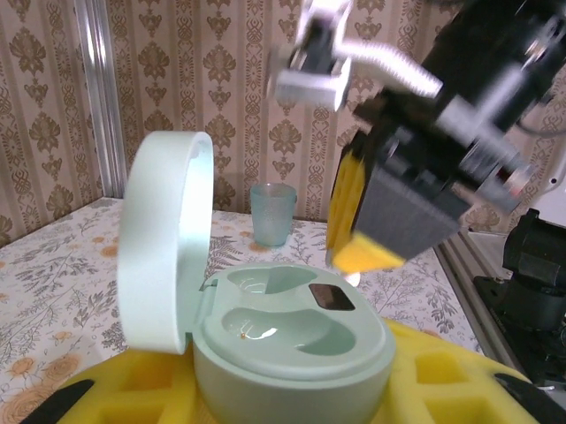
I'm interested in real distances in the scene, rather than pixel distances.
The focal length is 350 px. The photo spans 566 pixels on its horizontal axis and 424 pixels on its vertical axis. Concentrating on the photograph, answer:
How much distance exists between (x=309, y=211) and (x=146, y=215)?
2.326ft

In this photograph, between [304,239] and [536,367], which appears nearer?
[536,367]

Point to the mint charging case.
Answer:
[292,340]

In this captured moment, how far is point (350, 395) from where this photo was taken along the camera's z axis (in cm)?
6.4

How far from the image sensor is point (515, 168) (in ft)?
0.488

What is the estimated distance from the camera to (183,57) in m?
0.693

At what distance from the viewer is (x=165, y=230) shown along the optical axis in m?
0.065

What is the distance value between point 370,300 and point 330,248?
28.8 cm

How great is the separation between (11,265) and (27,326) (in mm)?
165

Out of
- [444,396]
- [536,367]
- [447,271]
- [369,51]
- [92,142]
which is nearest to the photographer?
[444,396]

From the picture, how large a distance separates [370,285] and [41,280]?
1.525ft

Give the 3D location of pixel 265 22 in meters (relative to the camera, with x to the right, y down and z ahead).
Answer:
(-0.038, -0.359, 0.645)

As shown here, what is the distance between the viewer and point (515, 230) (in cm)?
39.1

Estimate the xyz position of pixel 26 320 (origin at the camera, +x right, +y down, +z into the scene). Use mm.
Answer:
(-305, 126, 400)

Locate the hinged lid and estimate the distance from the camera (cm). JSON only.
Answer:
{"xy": [164, 238], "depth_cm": 6.5}

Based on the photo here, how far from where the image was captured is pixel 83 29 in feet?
2.204

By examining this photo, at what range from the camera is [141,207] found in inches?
2.54

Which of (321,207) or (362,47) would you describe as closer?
(362,47)

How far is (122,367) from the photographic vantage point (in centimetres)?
7.4
